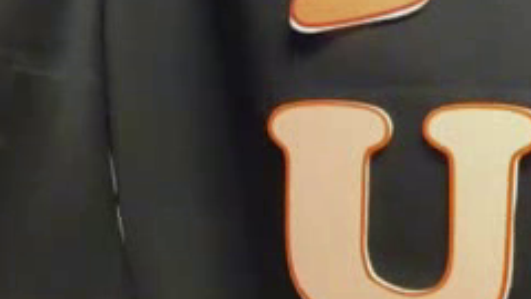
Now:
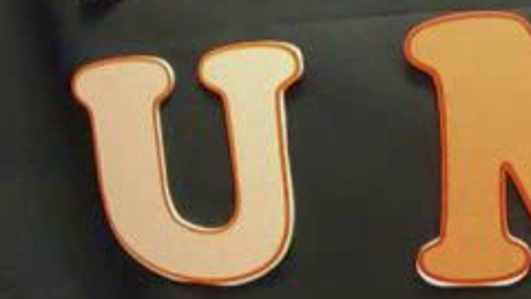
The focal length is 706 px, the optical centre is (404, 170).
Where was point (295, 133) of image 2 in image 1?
[524, 203]
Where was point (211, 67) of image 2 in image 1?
[439, 124]
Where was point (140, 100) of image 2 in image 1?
[349, 149]
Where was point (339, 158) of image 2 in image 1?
out of view
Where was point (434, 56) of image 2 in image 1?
out of view
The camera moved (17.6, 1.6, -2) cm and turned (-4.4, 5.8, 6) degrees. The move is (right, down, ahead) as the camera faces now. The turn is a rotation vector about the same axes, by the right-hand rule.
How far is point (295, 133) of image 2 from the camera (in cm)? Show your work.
In image 1: (524, 203)
Lens distortion: small
Without the rotation = (524, 203) rotated by (4.4, -5.8, -6) degrees = (451, 140)
Parallax in x = 451 - 295 = 156 px
Pixels from centre = 451 - 404 = 47 px
Depth = (focal length * move right - pixels from centre * move ahead) / parallax = (706 * 17.6 - 47 * (-2)) / 156 = (12425.6 - (-94)) / 156 = 12519.6 / 156 = 80.3 cm
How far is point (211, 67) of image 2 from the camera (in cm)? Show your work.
In image 1: (439, 124)
Lens distortion: too large to triangulate
Depth by eye ≈ 81.4 cm
